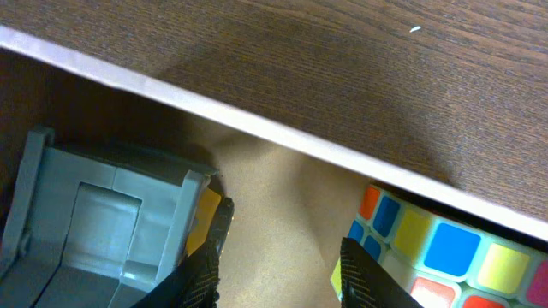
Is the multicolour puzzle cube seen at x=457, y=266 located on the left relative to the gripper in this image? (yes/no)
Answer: no
